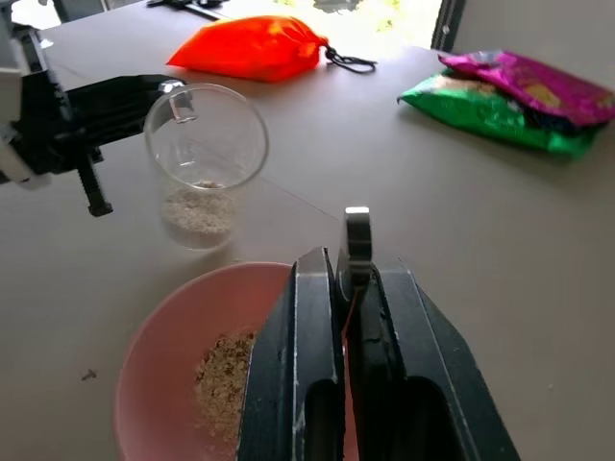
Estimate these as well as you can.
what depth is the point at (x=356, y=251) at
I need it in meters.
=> 0.068 m
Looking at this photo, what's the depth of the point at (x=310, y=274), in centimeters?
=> 7.8 cm
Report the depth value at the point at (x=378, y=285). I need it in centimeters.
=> 7.6 cm
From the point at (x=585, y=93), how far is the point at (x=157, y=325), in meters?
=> 0.529 m
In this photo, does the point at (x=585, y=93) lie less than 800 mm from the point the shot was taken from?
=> Yep
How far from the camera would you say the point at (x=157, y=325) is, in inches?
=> 8.2 in
